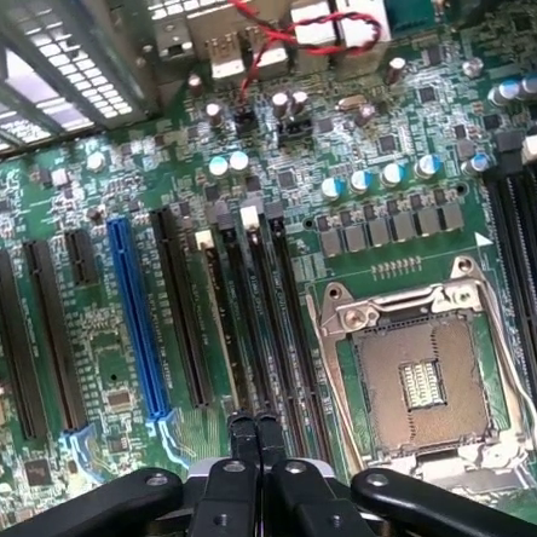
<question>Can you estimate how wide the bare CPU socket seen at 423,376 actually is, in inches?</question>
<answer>A gripper closing on the bare CPU socket seen at 423,376 needs an opening of about 1.9 inches.</answer>
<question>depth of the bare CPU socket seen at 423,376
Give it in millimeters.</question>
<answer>Relative to the camera, the bare CPU socket seen at 423,376 sits at a depth of 205 millimeters.</answer>
